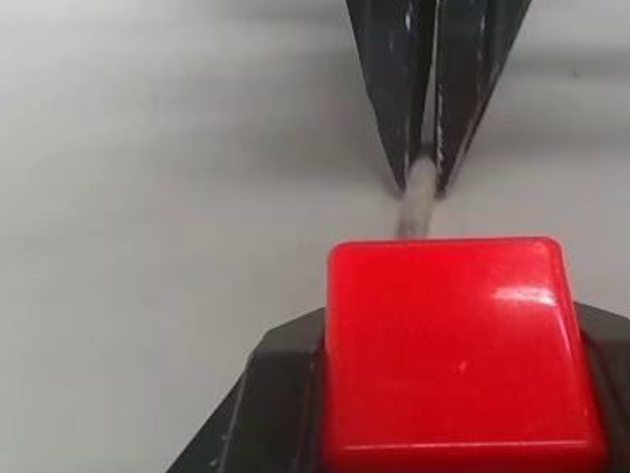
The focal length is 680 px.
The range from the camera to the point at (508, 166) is 124 mm.
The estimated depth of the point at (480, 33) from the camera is 109 mm.
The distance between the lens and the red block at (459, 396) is 69 mm.
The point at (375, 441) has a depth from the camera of 67 mm.
